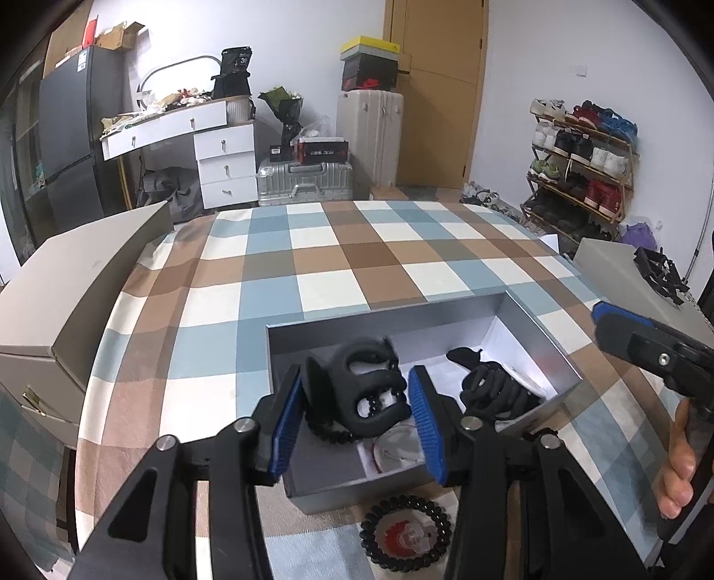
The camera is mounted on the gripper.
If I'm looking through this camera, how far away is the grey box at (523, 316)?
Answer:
About 18.1 cm from the camera.
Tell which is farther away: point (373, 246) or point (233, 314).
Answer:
The farther one is point (373, 246).
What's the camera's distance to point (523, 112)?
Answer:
It's about 134.9 cm away.
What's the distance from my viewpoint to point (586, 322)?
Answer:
About 27.4 cm.
